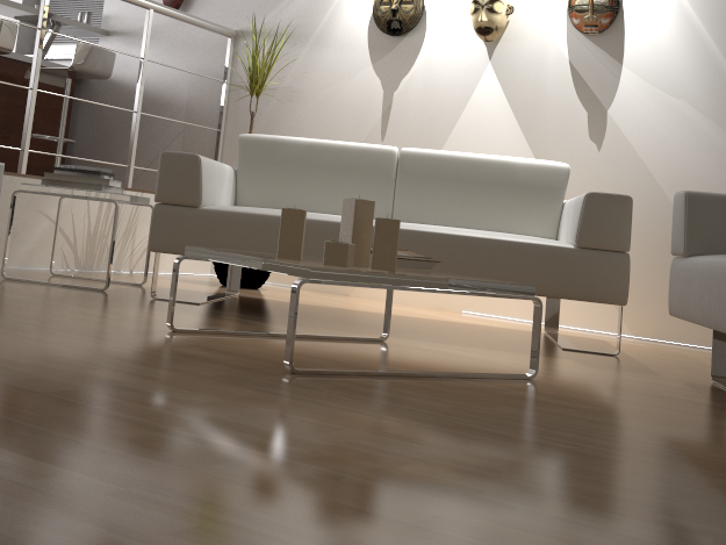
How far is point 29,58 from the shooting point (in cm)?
626

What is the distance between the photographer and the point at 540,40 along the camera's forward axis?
202 inches

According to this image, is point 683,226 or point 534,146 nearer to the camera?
point 683,226

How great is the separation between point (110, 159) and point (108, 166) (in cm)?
5

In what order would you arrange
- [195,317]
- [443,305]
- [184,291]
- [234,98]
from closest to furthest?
1. [195,317]
2. [184,291]
3. [443,305]
4. [234,98]

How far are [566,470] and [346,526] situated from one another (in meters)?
0.60

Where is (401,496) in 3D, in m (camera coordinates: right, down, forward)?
(0.05, 0.29, 1.44)

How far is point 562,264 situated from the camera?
3.76m

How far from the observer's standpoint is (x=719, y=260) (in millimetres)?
2800

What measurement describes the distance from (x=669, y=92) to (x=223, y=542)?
4154 mm

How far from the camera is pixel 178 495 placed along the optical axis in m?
1.30

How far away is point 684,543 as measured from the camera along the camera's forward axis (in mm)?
1394

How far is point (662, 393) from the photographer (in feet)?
9.64

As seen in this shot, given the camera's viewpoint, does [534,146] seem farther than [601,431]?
Yes

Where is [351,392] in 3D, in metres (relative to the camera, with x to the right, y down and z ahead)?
(-0.03, 0.25, 2.28)

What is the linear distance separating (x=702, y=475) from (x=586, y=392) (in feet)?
3.01

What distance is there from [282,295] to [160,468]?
367cm

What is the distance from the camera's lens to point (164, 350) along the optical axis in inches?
102

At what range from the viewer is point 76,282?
4390mm

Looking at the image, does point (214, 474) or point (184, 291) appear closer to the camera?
point (214, 474)

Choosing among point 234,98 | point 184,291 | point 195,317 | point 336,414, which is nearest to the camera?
point 336,414

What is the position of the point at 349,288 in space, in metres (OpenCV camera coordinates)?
(-0.08, 0.08, 5.65)

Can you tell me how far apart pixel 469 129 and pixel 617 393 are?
106 inches
